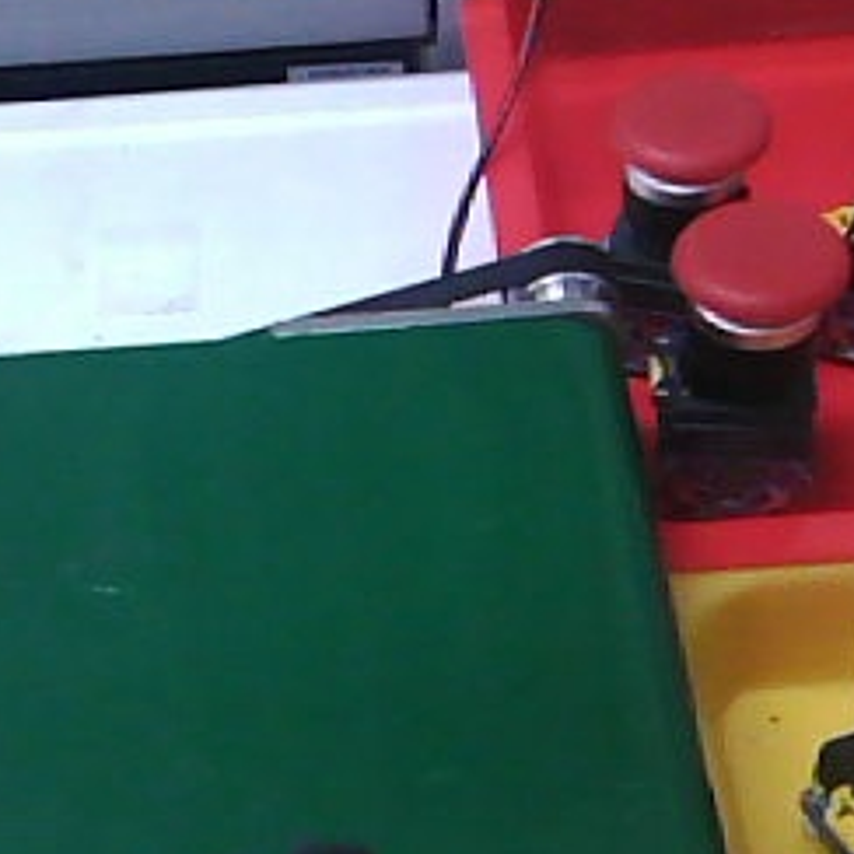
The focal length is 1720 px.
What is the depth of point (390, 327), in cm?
38.6
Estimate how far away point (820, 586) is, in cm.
38.1
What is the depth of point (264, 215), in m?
0.526
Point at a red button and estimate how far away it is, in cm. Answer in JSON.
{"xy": [694, 127], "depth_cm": 41.0}
